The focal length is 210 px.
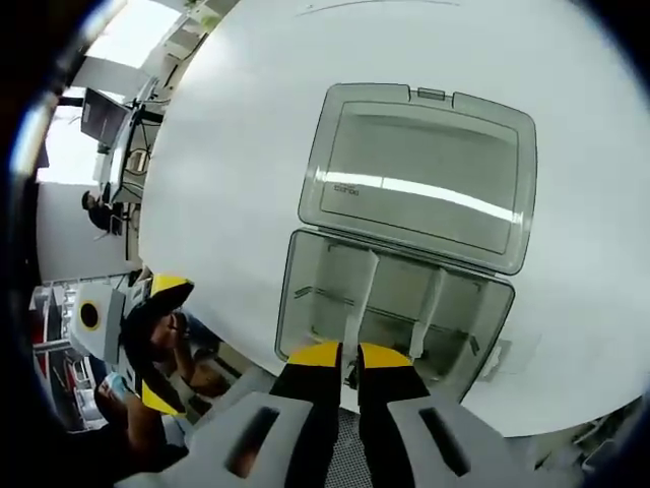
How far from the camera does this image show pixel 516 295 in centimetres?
13.6

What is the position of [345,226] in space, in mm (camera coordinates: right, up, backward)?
(2, 16, -153)

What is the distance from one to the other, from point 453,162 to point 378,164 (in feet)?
0.18

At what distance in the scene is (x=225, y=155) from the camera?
0.815 ft

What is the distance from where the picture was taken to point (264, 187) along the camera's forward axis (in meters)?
0.22

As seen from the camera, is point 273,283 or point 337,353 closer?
point 337,353

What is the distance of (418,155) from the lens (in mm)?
132

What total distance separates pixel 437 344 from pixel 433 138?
0.548 feet

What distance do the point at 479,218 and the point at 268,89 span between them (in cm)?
29.2

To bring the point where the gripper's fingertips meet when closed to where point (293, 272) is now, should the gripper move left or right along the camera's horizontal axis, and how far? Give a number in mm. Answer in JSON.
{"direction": "left", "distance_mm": 50}

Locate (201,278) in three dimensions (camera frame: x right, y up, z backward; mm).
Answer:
(-219, -46, -277)

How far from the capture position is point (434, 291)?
16.4 cm

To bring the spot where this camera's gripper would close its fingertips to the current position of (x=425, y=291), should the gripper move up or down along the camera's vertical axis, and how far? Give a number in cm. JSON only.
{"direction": "up", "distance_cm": 2.0}

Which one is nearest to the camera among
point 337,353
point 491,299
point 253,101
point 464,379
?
point 337,353

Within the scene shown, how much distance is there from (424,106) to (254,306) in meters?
0.27

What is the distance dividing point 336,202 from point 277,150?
0.388 feet

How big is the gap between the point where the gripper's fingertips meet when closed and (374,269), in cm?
6.7

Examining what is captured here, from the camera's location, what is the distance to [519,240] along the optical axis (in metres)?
0.11

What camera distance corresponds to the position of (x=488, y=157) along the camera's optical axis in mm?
113

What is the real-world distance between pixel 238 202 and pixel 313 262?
5.24 inches

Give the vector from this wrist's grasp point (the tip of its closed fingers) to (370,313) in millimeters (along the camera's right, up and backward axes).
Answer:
(13, -3, -56)

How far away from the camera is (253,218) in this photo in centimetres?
22.9

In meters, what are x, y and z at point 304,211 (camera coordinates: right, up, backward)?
(-0.029, 0.027, -0.156)

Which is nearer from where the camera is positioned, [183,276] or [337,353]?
[337,353]

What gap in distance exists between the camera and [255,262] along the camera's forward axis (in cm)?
23.1

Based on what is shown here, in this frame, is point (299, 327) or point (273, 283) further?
point (273, 283)

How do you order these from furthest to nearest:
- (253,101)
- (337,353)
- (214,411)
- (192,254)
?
(192,254), (253,101), (214,411), (337,353)
